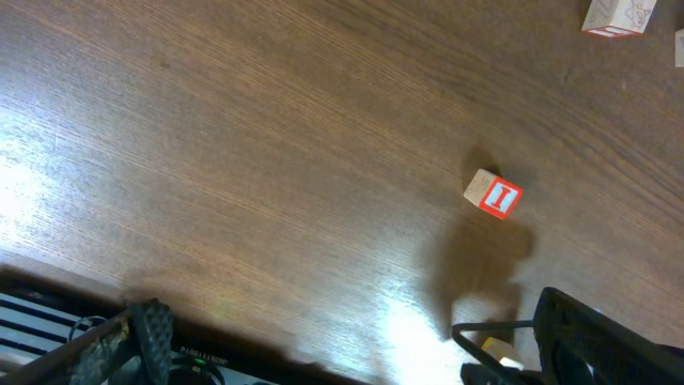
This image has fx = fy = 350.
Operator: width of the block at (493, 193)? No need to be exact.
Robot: about 41 mm
